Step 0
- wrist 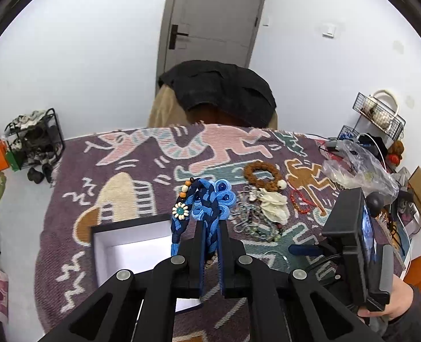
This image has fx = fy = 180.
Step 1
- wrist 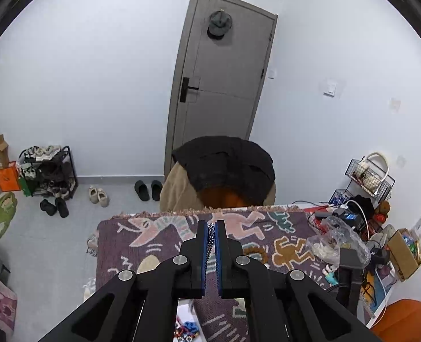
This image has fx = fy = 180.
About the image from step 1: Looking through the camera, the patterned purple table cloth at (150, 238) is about 46 centimeters away.
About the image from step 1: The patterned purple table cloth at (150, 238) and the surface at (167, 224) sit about 7 centimeters from each other.
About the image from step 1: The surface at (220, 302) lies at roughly 34 centimeters from the camera.
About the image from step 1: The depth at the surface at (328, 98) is 92 centimeters.
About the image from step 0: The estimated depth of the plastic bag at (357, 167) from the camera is 40 centimeters.
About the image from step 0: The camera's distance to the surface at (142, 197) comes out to 28 centimeters.
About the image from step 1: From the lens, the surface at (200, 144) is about 76 centimeters away.
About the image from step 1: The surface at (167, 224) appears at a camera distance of 51 centimeters.
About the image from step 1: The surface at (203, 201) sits 74 centimeters from the camera.
